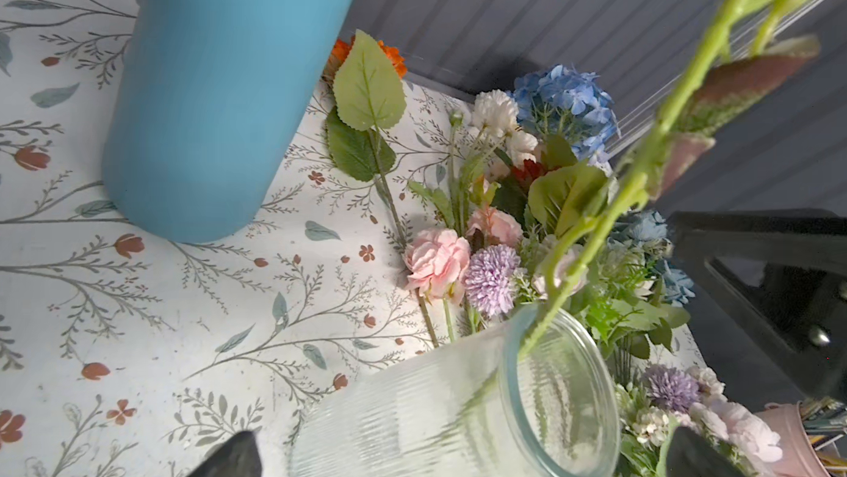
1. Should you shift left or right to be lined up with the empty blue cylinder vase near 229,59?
left
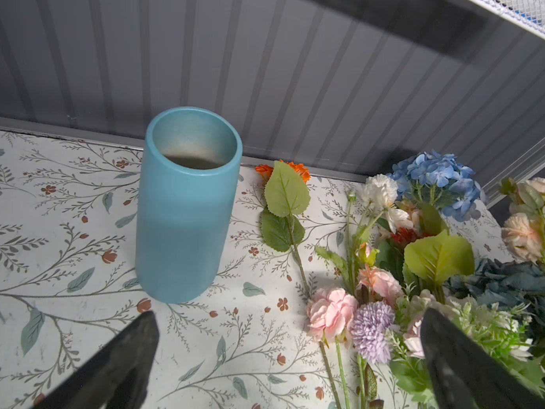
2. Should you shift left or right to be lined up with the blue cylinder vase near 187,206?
left
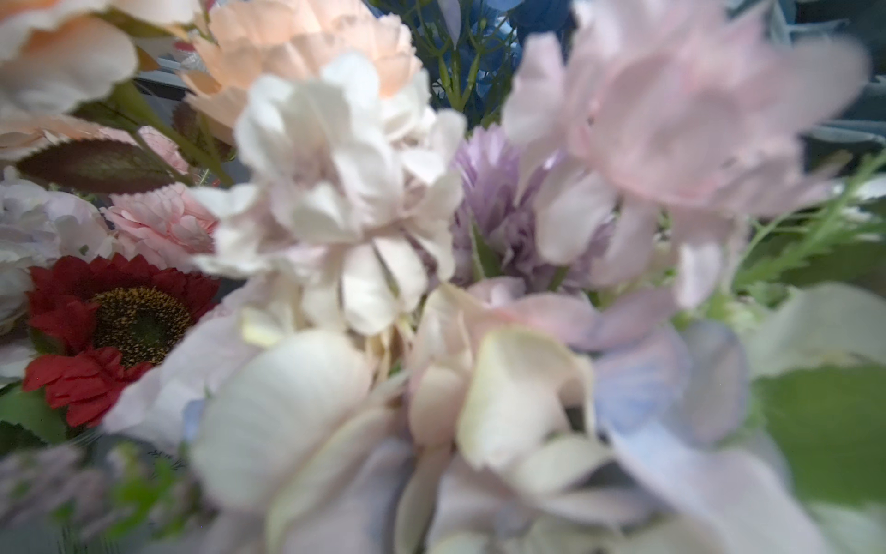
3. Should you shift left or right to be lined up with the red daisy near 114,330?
left
